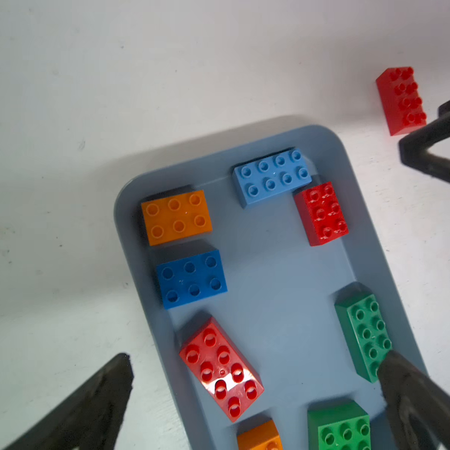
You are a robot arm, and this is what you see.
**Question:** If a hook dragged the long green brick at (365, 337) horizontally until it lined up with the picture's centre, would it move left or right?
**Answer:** left

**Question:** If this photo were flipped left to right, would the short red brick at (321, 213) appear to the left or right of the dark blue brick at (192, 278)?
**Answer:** left

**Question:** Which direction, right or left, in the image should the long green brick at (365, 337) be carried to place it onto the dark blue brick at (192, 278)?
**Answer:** left

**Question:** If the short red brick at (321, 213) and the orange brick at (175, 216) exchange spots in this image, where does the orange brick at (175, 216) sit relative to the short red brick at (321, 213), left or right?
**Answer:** right

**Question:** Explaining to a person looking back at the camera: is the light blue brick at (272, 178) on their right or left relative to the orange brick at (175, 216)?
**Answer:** left

